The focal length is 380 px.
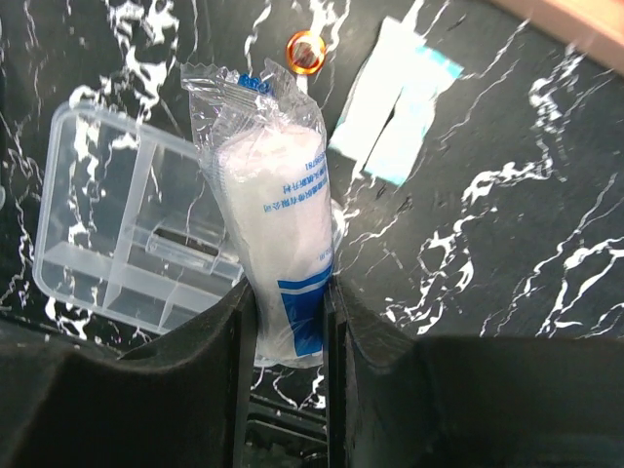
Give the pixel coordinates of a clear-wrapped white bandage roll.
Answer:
(278,195)

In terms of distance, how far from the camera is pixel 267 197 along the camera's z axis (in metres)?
0.100

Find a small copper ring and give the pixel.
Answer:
(305, 47)

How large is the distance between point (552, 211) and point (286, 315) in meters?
0.257

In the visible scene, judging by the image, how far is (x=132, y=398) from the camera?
41 mm

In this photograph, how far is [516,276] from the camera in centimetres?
31.4

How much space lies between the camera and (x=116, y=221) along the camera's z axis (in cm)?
29.7

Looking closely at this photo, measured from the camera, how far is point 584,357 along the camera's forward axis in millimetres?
33

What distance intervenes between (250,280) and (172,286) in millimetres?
218

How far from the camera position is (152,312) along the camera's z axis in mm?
326

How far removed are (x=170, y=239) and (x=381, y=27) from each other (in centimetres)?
21.5

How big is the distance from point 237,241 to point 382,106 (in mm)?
181

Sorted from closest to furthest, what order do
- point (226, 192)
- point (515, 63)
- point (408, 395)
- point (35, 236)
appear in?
1. point (408, 395)
2. point (226, 192)
3. point (515, 63)
4. point (35, 236)

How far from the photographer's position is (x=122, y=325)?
0.337 meters

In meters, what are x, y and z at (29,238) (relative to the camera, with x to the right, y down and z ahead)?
(-0.227, 0.001, 0.304)

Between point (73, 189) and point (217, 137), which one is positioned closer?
point (217, 137)

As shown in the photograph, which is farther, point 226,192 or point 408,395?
point 226,192

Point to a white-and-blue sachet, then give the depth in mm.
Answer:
[396,117], 259 mm

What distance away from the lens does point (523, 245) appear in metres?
0.302

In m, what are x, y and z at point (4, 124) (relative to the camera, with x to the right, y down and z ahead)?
(-0.218, -0.080, 0.269)
